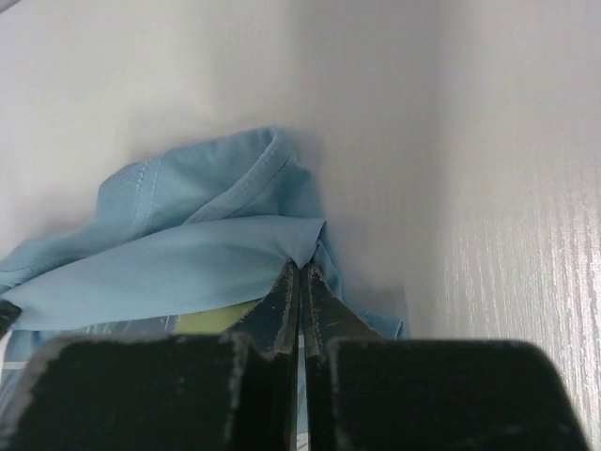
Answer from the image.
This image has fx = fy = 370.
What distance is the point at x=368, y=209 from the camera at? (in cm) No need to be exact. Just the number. 15
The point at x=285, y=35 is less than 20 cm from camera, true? yes
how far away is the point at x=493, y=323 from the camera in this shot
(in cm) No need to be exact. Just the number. 14
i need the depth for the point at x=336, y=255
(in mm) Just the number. 165
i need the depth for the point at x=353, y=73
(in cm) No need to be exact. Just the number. 15
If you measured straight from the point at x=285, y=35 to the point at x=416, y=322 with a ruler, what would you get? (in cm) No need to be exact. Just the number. 13
